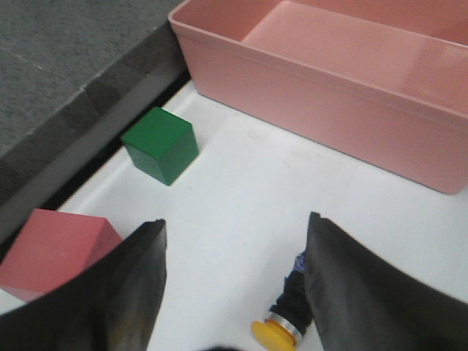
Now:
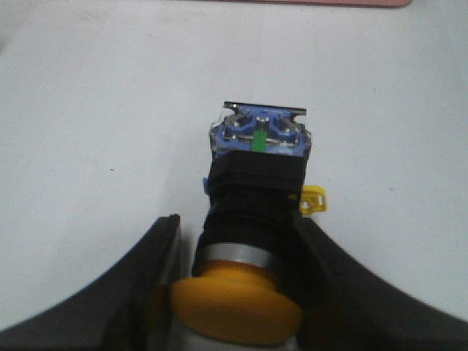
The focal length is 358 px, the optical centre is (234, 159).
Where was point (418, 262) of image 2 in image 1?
out of view
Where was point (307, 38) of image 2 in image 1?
[377, 197]
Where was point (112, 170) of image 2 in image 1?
[244, 243]
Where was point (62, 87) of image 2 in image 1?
[231, 183]
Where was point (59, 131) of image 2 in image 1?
[225, 211]
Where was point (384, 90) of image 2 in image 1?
[408, 252]
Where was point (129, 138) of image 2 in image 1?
[258, 229]
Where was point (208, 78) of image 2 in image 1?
[308, 205]
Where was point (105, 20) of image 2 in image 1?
[263, 141]
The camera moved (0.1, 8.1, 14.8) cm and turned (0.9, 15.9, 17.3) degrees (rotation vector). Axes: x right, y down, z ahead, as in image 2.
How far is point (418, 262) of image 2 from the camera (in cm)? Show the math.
Match in image 1: out of view, so can't triangulate
Depth by eye ≈ 12.6 cm
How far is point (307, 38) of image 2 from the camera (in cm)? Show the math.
Match in image 1: (377, 197)
Lens distortion: small
With the camera's turn undone = (377, 197) rotated by (-0.9, -15.9, -17.3) degrees = (277, 173)
Shift in y = 173 - 38 = 135 px
Pixels from centre = 173 - 159 = 14 px
Depth = (focal length * move down - pixels from centre * move ahead) / shift = (358 * 8.1 - 14 * 14.8) / 135 = (2899.8 - 207.2) / 135 = 2692.6 / 135 = 19.9 cm
